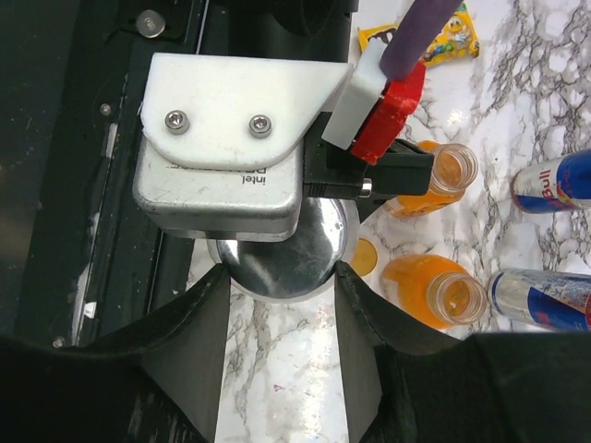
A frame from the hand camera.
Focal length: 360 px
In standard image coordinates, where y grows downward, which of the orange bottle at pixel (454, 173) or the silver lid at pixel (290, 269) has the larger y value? the silver lid
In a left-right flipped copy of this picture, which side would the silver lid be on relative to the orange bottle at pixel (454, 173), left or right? right
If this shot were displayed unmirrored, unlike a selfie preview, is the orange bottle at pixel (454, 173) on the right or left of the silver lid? right
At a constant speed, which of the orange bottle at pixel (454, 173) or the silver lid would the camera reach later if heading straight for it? the orange bottle
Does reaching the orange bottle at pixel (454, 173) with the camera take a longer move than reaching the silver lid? yes
